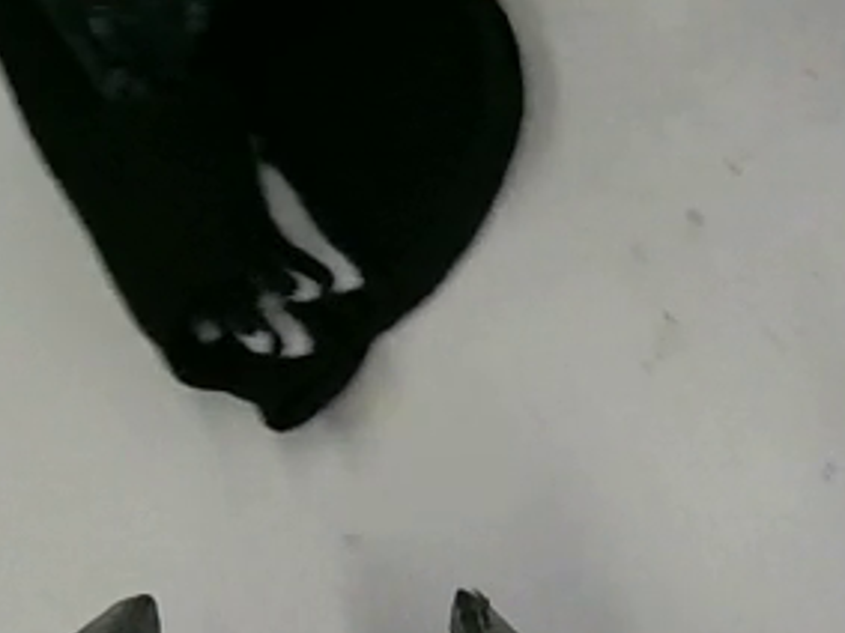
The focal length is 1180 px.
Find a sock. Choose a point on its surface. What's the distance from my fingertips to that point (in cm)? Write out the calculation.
Where the fingertips would meet: at (298, 627), depth ≈ 14.9 cm
Sock: at (240, 309), depth ≈ 19.0 cm
Forward = object depth − fingertip depth = 19.0 − 14.9 = 4.1 cm
Right of the fingertips ≈ -1.1 cm
Down from the fingertips ≈ -4.6 cm
Total distance = √(forward² + right² + down²) = √(4.1² + (-1.1)² + (-4.6)²) = 6.3 cm
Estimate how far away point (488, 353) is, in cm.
19.5
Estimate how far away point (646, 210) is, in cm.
18.6
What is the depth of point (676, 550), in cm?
19.7
